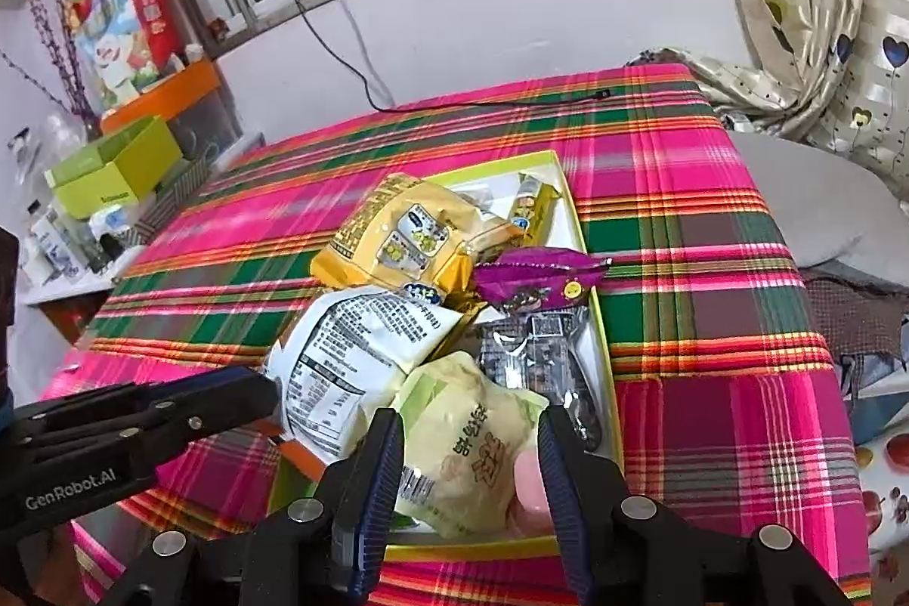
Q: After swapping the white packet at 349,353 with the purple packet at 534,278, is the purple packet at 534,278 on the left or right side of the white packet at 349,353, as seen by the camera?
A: left
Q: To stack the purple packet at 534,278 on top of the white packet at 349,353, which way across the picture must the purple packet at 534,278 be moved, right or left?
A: left
